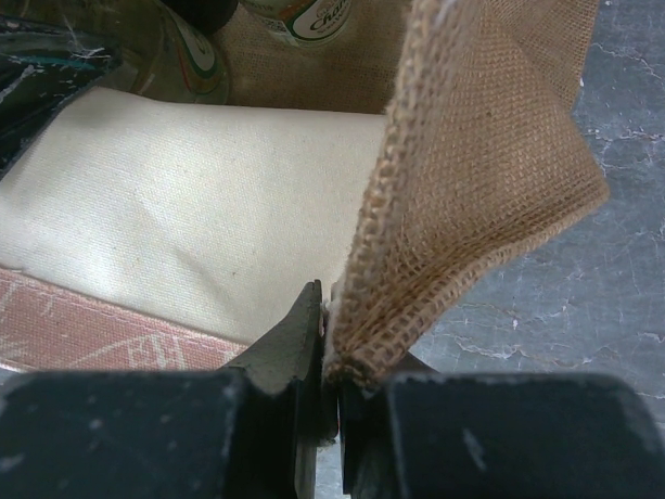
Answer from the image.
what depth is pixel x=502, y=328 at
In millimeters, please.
287 mm
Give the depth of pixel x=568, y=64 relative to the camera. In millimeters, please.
251 mm
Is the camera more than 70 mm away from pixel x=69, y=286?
yes
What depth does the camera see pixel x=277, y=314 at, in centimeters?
16 cm
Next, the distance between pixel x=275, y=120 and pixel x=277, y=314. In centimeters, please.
7 cm
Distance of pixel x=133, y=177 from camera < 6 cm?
no
